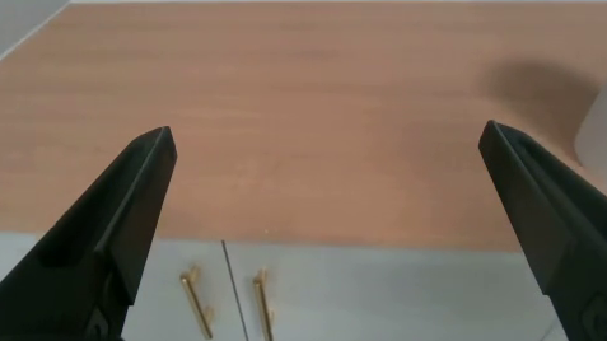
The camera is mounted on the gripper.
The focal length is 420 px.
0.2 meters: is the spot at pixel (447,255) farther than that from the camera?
Yes.
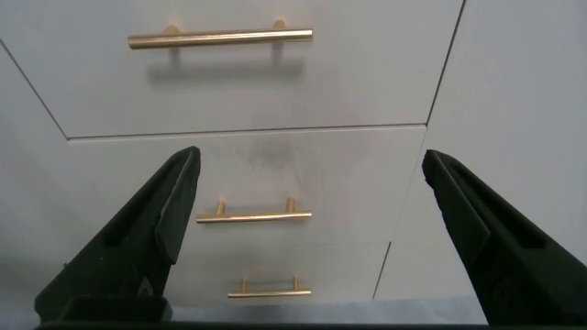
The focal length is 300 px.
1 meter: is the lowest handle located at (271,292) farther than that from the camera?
No.
